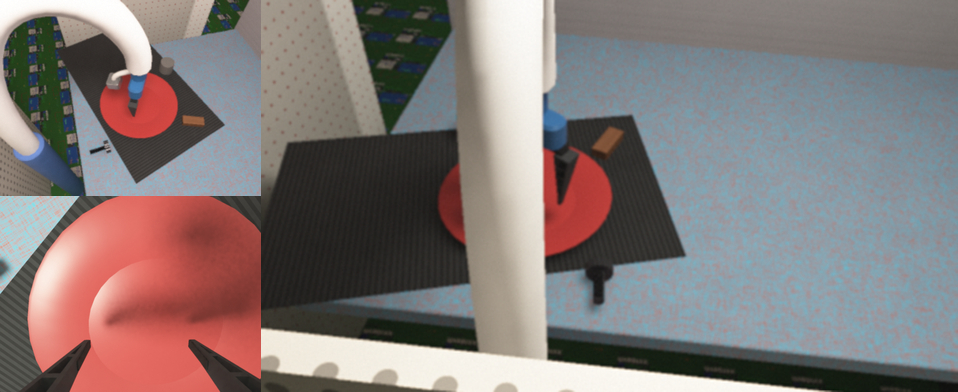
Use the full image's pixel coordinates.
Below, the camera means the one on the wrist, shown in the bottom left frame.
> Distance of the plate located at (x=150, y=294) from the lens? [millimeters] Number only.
140
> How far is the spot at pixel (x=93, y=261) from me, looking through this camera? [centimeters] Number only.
12.5
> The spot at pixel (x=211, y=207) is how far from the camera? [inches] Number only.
4.5
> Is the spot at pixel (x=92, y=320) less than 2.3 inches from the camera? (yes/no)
No
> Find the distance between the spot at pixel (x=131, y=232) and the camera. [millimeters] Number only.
120
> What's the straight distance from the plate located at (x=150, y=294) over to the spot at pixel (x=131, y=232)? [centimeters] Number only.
6.3
